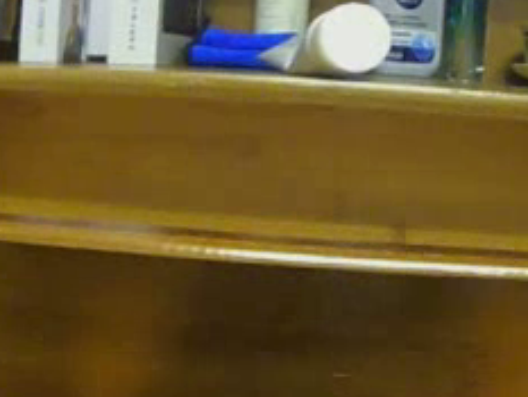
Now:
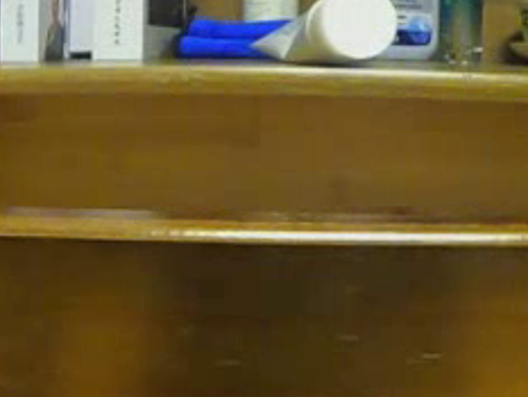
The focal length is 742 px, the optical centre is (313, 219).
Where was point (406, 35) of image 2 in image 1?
[408, 51]
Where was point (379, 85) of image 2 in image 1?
[380, 98]
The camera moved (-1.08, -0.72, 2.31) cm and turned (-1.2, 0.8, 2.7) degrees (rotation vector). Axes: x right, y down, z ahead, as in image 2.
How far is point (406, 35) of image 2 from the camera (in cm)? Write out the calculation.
Match in image 1: (408, 51)
Lens distortion: too large to triangulate
Depth by eye ≈ 54.6 cm
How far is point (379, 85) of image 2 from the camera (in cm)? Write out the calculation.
Match in image 1: (380, 98)
Lens distortion: too large to triangulate
Depth by eye ≈ 32.6 cm
